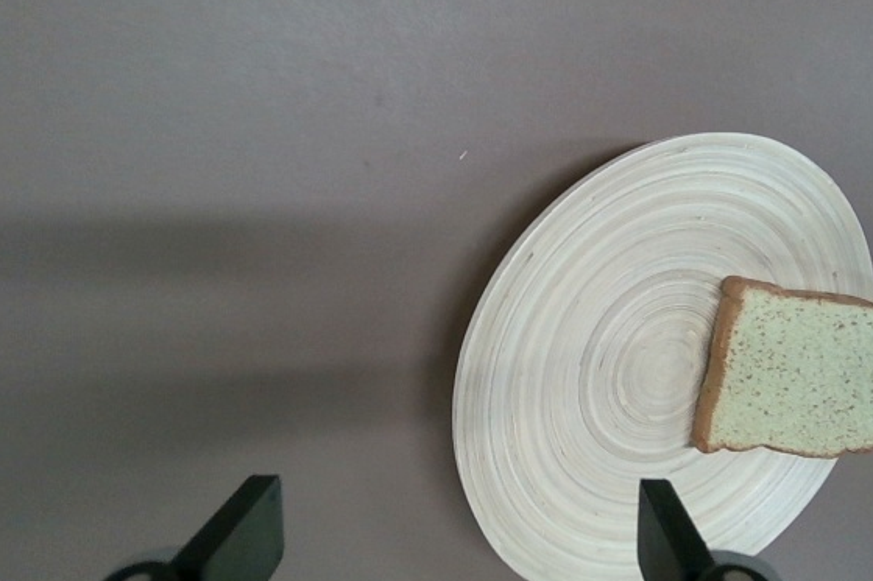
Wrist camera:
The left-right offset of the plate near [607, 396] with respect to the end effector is eight centimetres to the right.
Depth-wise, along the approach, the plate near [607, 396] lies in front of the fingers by twenty-one centimetres.
